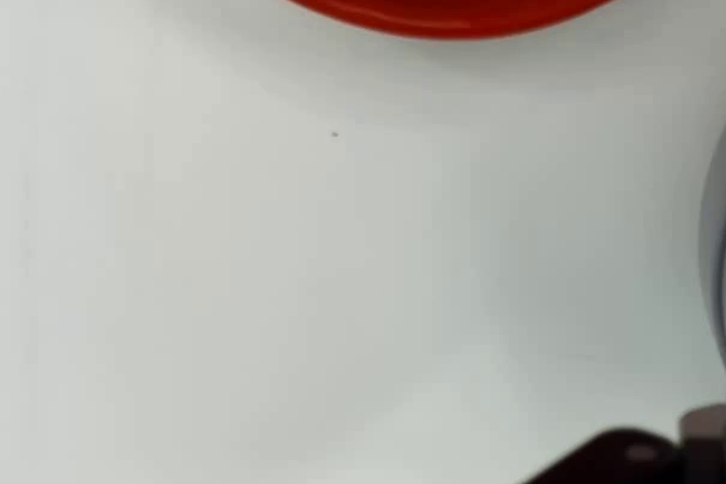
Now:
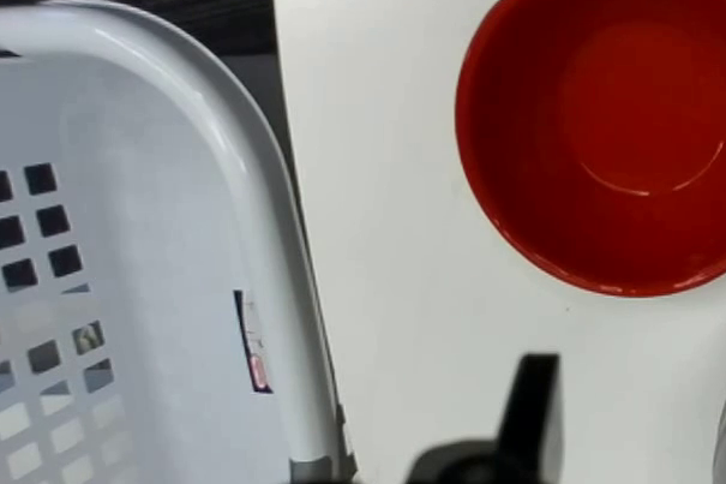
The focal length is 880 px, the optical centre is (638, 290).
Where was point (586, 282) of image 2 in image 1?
[390, 19]
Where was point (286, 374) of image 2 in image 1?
out of view
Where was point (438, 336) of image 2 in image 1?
[72, 239]
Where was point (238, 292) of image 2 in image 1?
out of view
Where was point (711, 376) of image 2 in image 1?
[611, 214]
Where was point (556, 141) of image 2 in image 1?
out of view
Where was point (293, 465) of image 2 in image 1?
out of view
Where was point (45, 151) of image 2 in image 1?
out of view
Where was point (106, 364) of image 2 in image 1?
out of view
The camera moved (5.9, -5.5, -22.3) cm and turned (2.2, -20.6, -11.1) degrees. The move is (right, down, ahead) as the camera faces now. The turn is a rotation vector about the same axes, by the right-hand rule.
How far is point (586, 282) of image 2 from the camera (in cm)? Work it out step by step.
Same point in image 1: (390, 19)
Lens distortion: small
Corrected for the turn = (390, 19) rotated by (-2.2, 20.6, 11.1) degrees = (763, 51)
Disparity in y = 51 − 282 = -231 px
Pixels from centre = 51 − 290 = -239 px
Depth = (focal length × move down − pixels from centre × move ahead) / disparity = (880 × (-5.5) − (-239) × (-22.3)) / (-231) = (-4840 − 5329.7) / (-231) = -10169.7 / (-231) = 44.0 cm
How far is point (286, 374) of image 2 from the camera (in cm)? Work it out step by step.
Same point in image 1: out of view, so can't triangulate
Depth by eye ≈ 55.7 cm
